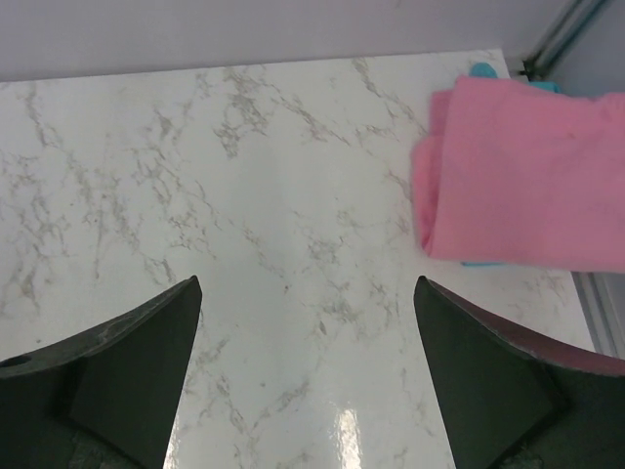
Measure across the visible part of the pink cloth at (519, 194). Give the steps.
True size ≈ 19.0 cm
Endpoints: (514, 262), (528, 86)
Apparent size = √((528 - 514)² + (262 - 86)²) = 177 px
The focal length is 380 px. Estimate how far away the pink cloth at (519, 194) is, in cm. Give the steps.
Distance from the camera = focal length · true size / apparent size = 380 · 19.0 / 177 = 40.8 cm
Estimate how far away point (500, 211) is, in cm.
38.0
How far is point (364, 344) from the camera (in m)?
0.39
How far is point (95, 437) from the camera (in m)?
0.08
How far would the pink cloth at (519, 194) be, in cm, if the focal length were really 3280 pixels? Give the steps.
Distance from the camera = focal length · true size / apparent size = 3280 · 19.0 / 177 = 352.1 cm
